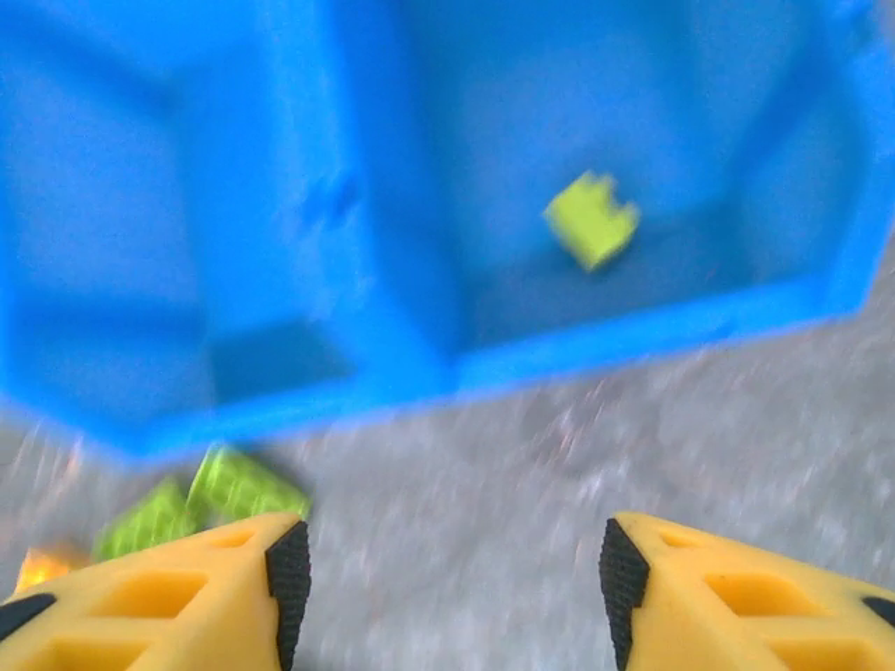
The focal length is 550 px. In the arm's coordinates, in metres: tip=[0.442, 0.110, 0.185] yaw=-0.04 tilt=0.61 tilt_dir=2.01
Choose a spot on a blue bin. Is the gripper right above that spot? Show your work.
Blue bin: pixel (271, 203)
Where the gripper would land: (565, 434)
Offset right in the picture ≈ -0.156 m
Offset up in the picture ≈ 0.122 m
Picture right, in the arm's axes = (cos(yaw), sin(yaw)) = (cos(-0.04), sin(-0.04)) = (0.999, -0.040)
Picture up, in the arm's axes = (-sin(yaw), cos(yaw)) = (0.040, 0.999)
Move = offset right * picture right + offset up * picture up = -0.156 * (0.999, -0.040) + 0.122 * (0.040, 0.999) = (-0.151, 0.128) m
Goal = tip + move = (0.442, 0.110) + (-0.151, 0.128) = (0.291, 0.238) m
Distance to move = sqrt((-0.151)^2 + 0.128^2) = 0.198 m
Lined up (within 0.02 m)? 0.198 >= 0.02, so no
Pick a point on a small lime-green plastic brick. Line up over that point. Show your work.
Small lime-green plastic brick: pixel (592, 227)
Where the gripper would land: (565, 434)
Offset right in the picture ≈ 0.017 m
Offset up in the picture ≈ 0.087 m
Picture right, in the arm's axes = (cos(yaw), sin(yaw)) = (cos(-0.04), sin(-0.04)) = (0.999, -0.040)
Picture up, in the arm's axes = (-sin(yaw), cos(yaw)) = (0.040, 0.999)
Move = offset right * picture right + offset up * picture up = 0.017 * (0.999, -0.040) + 0.087 * (0.040, 0.999) = (0.020, 0.086) m
Goal = tip + move = (0.442, 0.110) + (0.020, 0.086) = (0.462, 0.196) m
Distance to move = sqrt(0.020^2 + 0.086^2) = 0.088 m
Lined up before moving (within 0.02 m)? 0.088 >= 0.02, so no
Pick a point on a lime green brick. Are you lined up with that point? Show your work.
Lime green brick: pixel (234, 488)
Where the gripper would land: (565, 434)
Offset right in the picture ≈ -0.171 m
Offset up in the picture ≈ -0.032 m
Picture right, in the arm's axes = (cos(yaw), sin(yaw)) = (cos(-0.04), sin(-0.04)) = (0.999, -0.040)
Picture up, in the arm's axes = (-sin(yaw), cos(yaw)) = (0.040, 0.999)
Move = offset right * picture right + offset up * picture up = -0.171 * (0.999, -0.040) + (-0.032) * (0.040, 0.999) = (-0.172, -0.025) m
Goal = tip + move = (0.442, 0.110) + (-0.172, -0.025) = (0.270, 0.085) m
Distance to move = sqrt((-0.172)^2 + (-0.025)^2) = 0.174 m
Lined up (within 0.02 m)? 0.174 >= 0.02, so no
